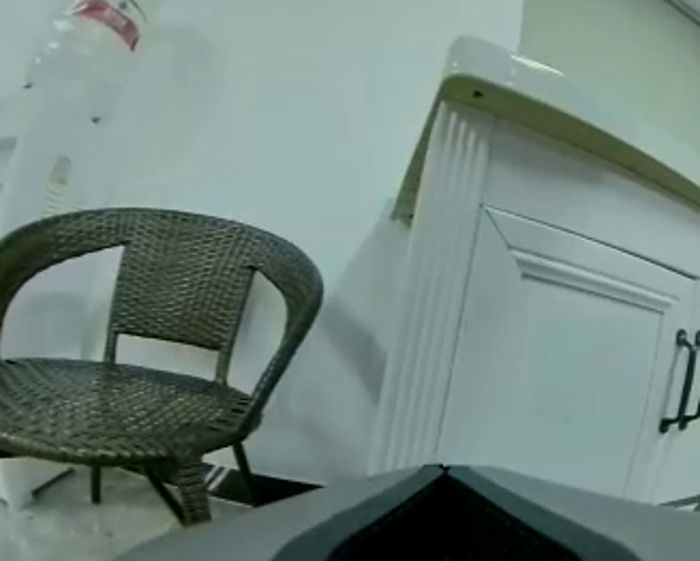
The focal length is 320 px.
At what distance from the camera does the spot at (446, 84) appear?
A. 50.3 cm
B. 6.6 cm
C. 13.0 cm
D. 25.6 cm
D. 25.6 cm
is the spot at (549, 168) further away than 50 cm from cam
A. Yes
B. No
B. No
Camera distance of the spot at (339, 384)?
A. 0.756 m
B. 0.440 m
A. 0.756 m
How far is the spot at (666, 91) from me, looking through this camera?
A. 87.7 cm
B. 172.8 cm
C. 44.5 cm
A. 87.7 cm
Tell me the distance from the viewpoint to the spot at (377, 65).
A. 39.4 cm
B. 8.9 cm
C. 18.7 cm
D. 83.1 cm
D. 83.1 cm
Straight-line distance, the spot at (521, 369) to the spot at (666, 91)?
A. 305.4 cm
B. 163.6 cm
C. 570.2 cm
B. 163.6 cm
